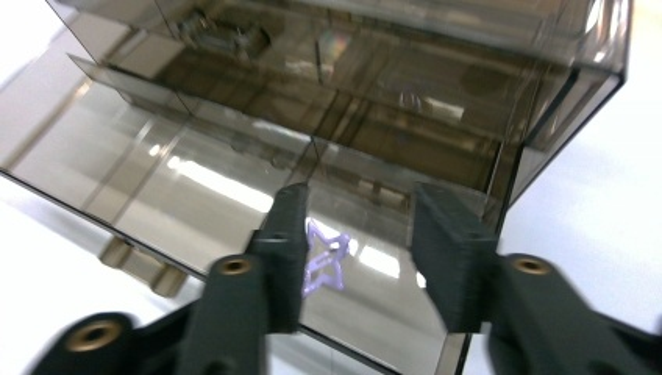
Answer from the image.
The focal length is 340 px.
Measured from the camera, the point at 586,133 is 0.20 m away.
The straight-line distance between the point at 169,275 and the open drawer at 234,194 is 0.07 m.
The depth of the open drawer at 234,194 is 0.19 m.
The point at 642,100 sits 0.20 m from the camera.
